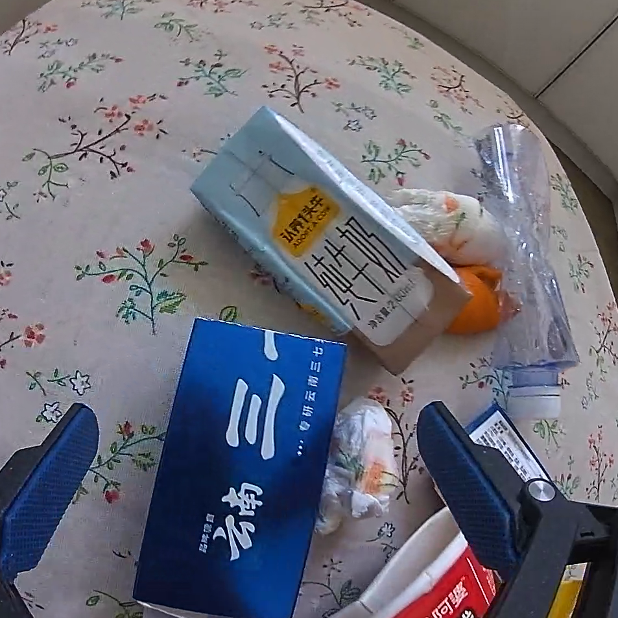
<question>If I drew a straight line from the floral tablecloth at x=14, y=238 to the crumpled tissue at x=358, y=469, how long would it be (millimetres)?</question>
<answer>181 mm or so.</answer>
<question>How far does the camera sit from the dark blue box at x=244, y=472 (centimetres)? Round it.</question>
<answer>I'd estimate 12 cm.</answer>
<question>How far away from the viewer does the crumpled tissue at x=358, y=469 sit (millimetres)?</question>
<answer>About 140 mm from the camera.</answer>
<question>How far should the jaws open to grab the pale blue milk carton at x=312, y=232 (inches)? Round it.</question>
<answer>Approximately 2 in.</answer>
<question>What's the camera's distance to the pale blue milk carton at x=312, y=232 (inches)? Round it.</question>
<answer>About 6 in from the camera.</answer>
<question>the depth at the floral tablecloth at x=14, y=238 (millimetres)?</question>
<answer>About 162 mm from the camera.</answer>
